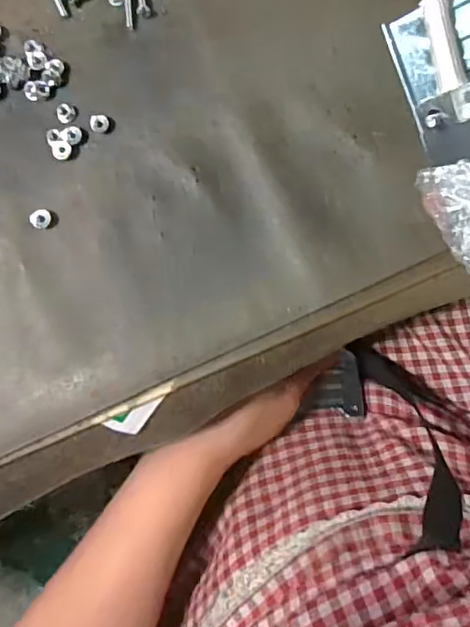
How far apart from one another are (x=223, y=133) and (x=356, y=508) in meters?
0.208

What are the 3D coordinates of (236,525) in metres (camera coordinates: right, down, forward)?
(0.003, 0.121, 0.317)

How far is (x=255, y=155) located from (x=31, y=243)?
4.56 inches

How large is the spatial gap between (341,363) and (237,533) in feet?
0.427

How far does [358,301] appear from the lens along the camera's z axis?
25.5 centimetres

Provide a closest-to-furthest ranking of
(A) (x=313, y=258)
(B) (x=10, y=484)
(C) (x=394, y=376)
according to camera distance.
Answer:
(A) (x=313, y=258) < (B) (x=10, y=484) < (C) (x=394, y=376)

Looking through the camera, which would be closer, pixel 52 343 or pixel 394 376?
pixel 52 343

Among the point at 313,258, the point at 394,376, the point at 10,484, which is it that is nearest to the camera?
the point at 313,258

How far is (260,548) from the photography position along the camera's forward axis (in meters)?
0.298

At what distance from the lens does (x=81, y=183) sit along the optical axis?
26.9cm

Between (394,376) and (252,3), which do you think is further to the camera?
(394,376)

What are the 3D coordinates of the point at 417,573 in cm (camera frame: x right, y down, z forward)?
(8.4, 11.9, 24.6)

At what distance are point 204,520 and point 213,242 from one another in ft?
0.594

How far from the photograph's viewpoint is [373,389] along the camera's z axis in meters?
0.364

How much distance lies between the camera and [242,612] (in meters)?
0.281

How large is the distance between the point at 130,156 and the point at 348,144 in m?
0.107

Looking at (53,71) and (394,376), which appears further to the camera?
(394,376)

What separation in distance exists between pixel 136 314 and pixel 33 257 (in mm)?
57

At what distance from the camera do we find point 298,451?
0.342 metres

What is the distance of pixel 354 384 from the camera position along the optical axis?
0.368m

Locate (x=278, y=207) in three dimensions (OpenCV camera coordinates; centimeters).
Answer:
(2.2, -5.2, 25.7)

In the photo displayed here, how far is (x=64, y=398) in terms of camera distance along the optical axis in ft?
0.870

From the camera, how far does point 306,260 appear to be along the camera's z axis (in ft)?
0.831
